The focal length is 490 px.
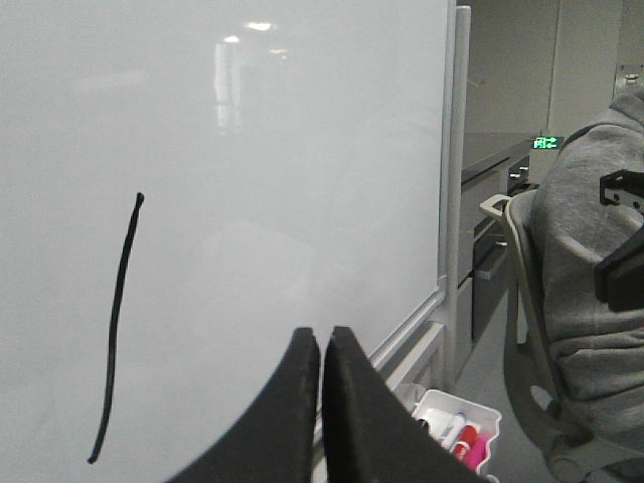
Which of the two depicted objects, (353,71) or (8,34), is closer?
(8,34)

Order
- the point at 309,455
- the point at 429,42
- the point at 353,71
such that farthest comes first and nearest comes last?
the point at 429,42
the point at 353,71
the point at 309,455

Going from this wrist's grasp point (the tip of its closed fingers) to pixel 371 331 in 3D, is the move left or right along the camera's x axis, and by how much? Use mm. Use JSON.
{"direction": "right", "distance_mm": 44}

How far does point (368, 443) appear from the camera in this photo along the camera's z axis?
70mm

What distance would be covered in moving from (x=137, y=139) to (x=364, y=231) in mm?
239

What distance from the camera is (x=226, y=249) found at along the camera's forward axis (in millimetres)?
255

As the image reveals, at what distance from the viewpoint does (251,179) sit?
0.271m

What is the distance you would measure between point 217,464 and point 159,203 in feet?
0.551

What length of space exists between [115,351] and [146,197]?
0.209 feet

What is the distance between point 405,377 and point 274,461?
1.554 feet

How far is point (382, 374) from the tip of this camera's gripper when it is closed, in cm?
39.0

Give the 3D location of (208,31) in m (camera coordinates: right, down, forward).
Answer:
(-0.054, -0.090, 0.237)

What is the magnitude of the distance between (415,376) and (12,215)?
1.514 feet

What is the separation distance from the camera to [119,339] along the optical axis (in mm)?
203

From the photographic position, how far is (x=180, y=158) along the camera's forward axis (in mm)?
225

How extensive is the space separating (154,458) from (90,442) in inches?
1.55

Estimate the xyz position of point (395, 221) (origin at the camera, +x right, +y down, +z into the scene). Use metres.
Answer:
(0.071, 0.000, 0.477)

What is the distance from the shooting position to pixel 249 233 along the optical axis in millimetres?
271

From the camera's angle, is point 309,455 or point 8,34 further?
point 8,34

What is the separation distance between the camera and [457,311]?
629 millimetres

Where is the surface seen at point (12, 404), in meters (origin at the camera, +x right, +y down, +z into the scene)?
(-0.104, 0.061, 0.168)

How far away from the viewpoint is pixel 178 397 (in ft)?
0.771

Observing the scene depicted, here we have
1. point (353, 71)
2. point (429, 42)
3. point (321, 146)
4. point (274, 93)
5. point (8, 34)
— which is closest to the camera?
point (8, 34)

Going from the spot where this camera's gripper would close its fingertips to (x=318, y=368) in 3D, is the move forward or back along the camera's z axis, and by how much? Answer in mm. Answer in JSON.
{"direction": "back", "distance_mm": 23}

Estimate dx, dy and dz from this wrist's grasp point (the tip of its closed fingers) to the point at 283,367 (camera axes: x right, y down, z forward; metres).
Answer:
(-0.007, -0.006, -0.025)

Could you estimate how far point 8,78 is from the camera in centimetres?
16.1
